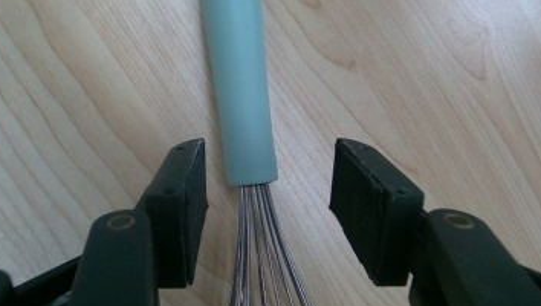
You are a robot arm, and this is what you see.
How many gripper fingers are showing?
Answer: Two
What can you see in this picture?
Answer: A whisk with a light blue-green handle and metal wires, and two black gripper fingers on a wood-grain surface.
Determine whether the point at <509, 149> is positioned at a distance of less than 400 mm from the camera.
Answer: Yes.
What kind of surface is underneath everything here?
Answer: A light wood-grain surface
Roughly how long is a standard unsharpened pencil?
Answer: About 19 cm
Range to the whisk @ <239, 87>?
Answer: 133 mm.
